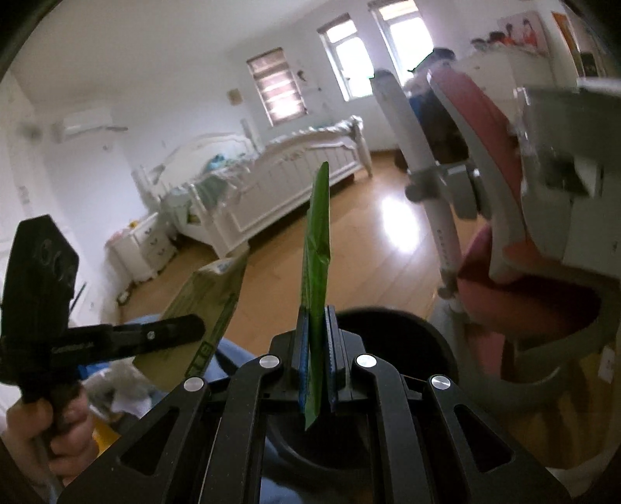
In camera coordinates, the point at (214,88) has a depth of 2.99 m.
The point at (196,70) lies at roughly 2.68 m from the camera.
The distance between the lens and the point at (120,147) is 2.28 m.
